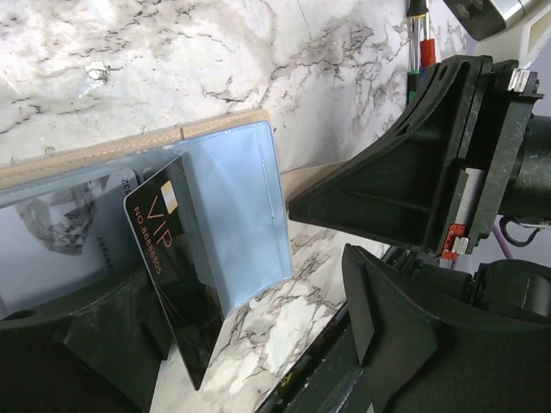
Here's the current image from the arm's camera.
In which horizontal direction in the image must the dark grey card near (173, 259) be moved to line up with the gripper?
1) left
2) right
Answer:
2)
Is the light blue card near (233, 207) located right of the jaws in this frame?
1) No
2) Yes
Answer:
1)
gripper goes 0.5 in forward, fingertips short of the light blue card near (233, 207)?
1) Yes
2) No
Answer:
1)
